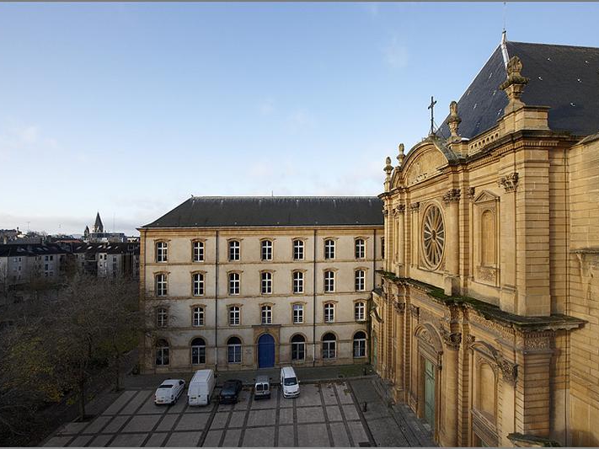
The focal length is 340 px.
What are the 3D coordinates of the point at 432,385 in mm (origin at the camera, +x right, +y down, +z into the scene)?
(6317, 7646, 16006)

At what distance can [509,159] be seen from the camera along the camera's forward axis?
10954 millimetres

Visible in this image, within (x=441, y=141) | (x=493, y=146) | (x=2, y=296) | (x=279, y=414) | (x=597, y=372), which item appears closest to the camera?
(x=597, y=372)

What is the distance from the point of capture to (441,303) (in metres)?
13.9

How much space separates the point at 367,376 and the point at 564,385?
46.9ft

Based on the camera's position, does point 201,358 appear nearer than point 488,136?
No

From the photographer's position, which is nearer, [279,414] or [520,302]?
[520,302]

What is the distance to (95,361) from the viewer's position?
955 inches

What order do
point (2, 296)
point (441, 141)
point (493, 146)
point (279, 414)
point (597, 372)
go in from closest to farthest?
point (597, 372) < point (493, 146) < point (441, 141) < point (279, 414) < point (2, 296)

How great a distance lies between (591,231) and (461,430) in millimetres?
8804

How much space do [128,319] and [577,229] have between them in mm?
23405

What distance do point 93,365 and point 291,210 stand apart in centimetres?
1810

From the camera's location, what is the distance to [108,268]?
6535cm

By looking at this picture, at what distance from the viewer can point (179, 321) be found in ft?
81.9

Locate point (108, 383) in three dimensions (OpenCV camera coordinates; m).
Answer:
(-12.69, 10.57, 22.38)

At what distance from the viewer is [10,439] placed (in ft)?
48.1

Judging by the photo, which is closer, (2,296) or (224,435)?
(224,435)

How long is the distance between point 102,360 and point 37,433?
25.0 feet

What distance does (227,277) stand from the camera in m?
25.3

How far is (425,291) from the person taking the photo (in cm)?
1565

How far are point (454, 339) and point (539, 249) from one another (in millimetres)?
5045

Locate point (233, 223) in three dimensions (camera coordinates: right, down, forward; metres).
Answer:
(-5.02, -0.05, 25.74)

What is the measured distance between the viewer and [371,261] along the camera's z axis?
26.1m
